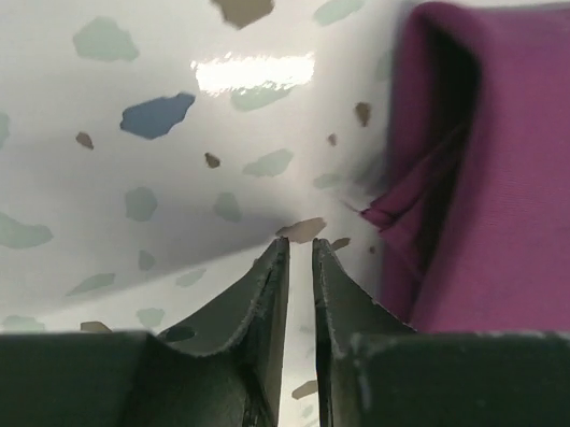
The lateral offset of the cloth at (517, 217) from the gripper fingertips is 7 centimeters to the right.
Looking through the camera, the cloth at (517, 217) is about 13 centimeters away.
